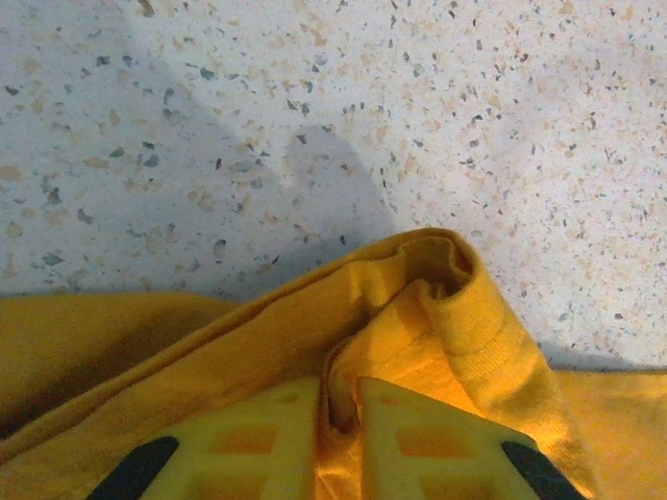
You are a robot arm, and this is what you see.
From where this photo was taken, how far away is the point at (51, 146)? Measure in centimetres. Just the number. Answer: 8.5
Which lies at the greater depth: the point at (328, 144) or the point at (443, 483)? Answer: point at (328, 144)
How far apart, point to point, are the point at (51, 146) and the point at (45, 20)? Measure in centimetres. Just the number. Answer: 2.6
